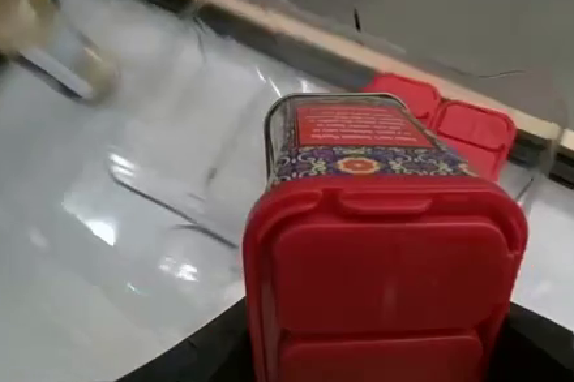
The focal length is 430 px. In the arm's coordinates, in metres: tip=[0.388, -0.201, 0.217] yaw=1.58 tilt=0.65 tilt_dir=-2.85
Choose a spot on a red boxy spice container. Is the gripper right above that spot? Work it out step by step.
Red boxy spice container: pixel (386, 300)
Spot straight below the gripper: (367, 301)
Error right in the picture ≈ 0.007 m
Error up in the picture ≈ -0.004 m
Picture right, in the arm's axes = (cos(yaw), sin(yaw)) = (cos(1.58), sin(1.58)) = (-0.009, 1.000)
Picture up, in the arm's axes = (-sin(yaw), cos(yaw)) = (-1.000, -0.009)
Move = error right × picture right + error up × picture up = 0.007 × (-0.009, 1.000) + (-0.004) × (-1.000, -0.009) = (0.004, 0.007) m
Target = tip + move = (0.388, -0.201) + (0.004, 0.007) = (0.392, -0.194) m
Distance to move = √(0.004² + 0.007²) = 0.008 m
Lined up (within 0.02 m)? 0.008 < 0.02, so yes
